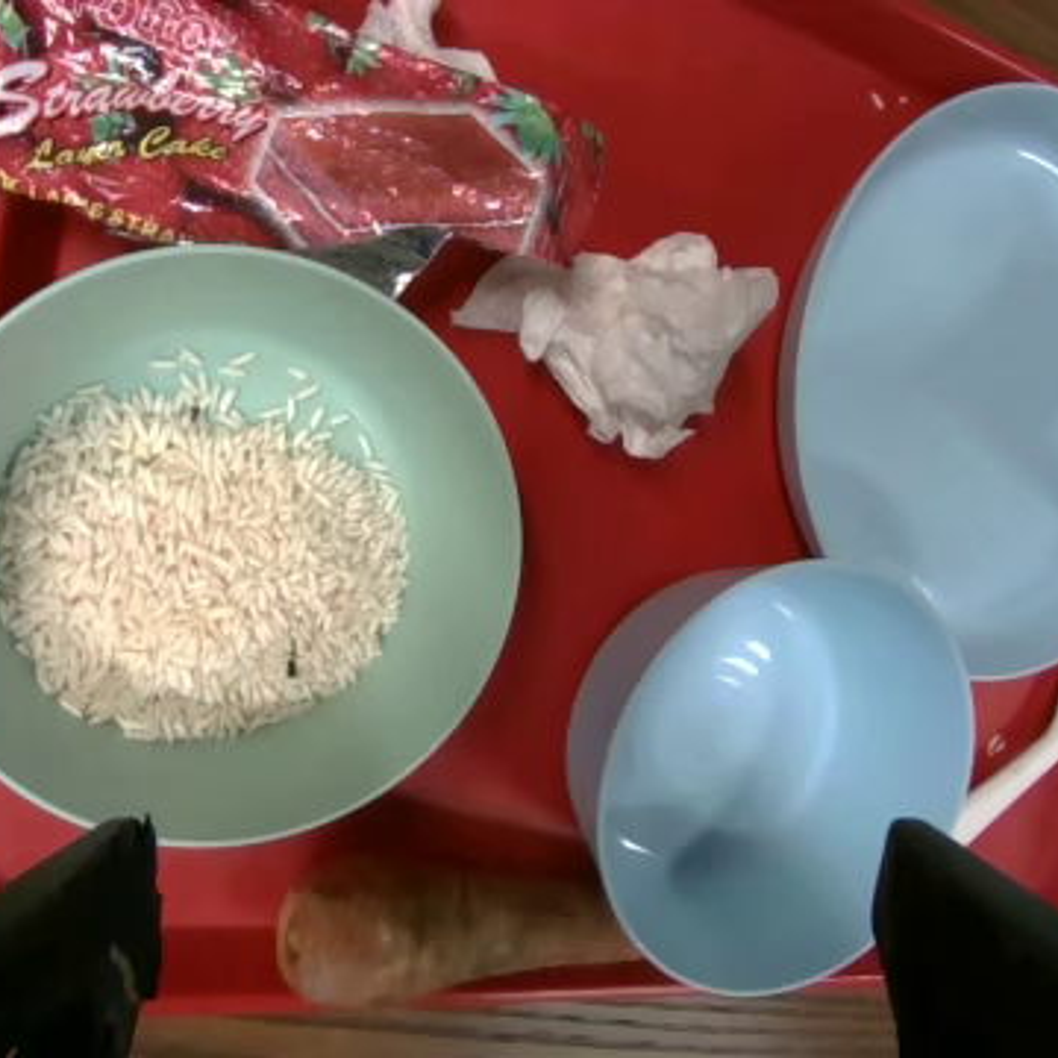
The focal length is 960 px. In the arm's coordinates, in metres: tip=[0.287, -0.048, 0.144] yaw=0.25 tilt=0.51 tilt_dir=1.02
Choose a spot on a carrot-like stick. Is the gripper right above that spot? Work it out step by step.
Carrot-like stick: pixel (395, 930)
Spot straight below the gripper: (300, 616)
Error right in the image ~ 0.018 m
Error up in the image ~ -0.073 m
Image right, in the arm's axes = (cos(yaw), sin(yaw)) = (cos(0.25), sin(0.25)) = (0.969, 0.247)
Image up, in the arm's axes = (-sin(yaw), cos(yaw)) = (-0.247, 0.969)
Move = error right * image right + error up * image up = 0.018 * (0.969, 0.247) + (-0.073) * (-0.247, 0.969) = (0.035, -0.066) m
New position = tip + move = (0.287, -0.048) + (0.035, -0.066) = (0.322, -0.114) m
Distance to move = sqrt(0.035**2 + (-0.066)**2) = 0.075 m
Lined up (within 0.02 m)? 0.075 >= 0.02, so no
